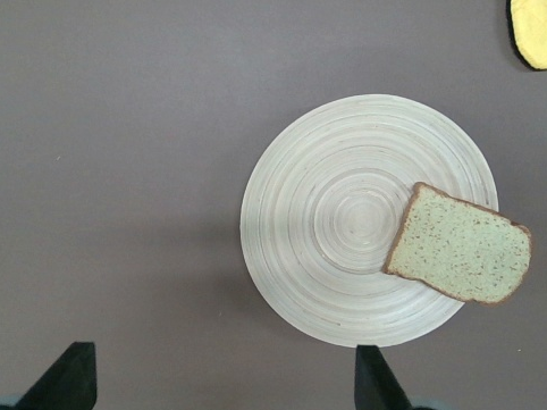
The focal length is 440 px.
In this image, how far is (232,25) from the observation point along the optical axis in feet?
1.67

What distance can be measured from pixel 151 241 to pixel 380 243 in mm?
284

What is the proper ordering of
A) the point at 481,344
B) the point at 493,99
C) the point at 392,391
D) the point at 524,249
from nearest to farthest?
1. the point at 392,391
2. the point at 524,249
3. the point at 493,99
4. the point at 481,344

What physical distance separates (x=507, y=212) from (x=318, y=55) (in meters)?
0.30

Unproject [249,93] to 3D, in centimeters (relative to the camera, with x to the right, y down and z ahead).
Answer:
(-3.0, -13.4, 52.3)

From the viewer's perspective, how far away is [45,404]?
4.50 inches

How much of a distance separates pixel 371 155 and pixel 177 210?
0.803 feet

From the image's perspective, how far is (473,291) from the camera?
50.7 cm

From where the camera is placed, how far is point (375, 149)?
519mm

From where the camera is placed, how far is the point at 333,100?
0.53 m

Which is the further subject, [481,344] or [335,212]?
[481,344]

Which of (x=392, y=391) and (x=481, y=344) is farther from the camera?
(x=481, y=344)

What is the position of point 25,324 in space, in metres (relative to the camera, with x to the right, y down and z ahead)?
(-0.321, 0.154, 0.559)

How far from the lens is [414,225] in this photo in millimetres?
519

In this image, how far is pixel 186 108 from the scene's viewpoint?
52.2 cm

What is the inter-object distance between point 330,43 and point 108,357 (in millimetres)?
484

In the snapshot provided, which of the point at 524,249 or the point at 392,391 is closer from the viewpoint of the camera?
the point at 392,391

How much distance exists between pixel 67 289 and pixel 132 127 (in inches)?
8.78

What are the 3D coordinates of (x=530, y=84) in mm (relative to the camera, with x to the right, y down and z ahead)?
(306, -144, 528)

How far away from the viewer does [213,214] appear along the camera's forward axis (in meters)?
0.55

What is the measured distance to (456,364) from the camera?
586mm

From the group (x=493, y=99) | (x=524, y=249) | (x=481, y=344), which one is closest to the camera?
(x=524, y=249)

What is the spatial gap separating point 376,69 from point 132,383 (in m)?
0.50
